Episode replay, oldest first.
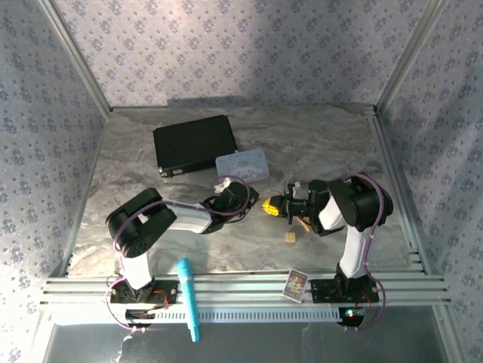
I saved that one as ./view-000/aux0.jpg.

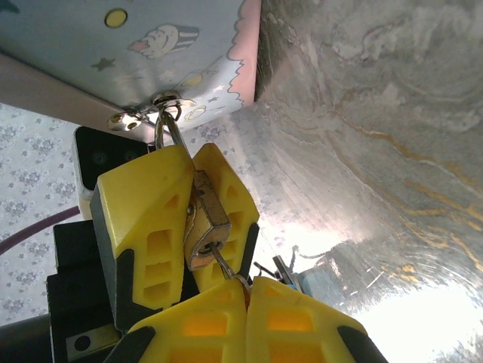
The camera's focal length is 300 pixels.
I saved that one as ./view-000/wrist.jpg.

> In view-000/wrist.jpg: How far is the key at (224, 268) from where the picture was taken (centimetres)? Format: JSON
{"value_cm": 10.4}
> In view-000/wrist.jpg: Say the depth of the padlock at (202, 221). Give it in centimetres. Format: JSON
{"value_cm": 9.9}
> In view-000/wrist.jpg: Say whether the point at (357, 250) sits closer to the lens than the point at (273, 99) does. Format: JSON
{"value": true}
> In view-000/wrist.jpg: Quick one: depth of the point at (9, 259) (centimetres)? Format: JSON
{"value_cm": 74.5}
